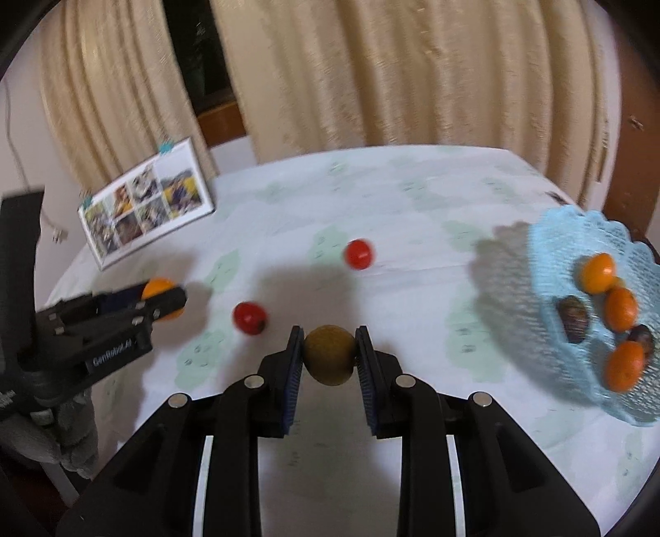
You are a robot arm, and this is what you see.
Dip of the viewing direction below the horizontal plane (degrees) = 43
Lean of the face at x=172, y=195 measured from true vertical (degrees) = 18
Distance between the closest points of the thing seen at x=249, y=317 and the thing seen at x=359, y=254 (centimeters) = 8
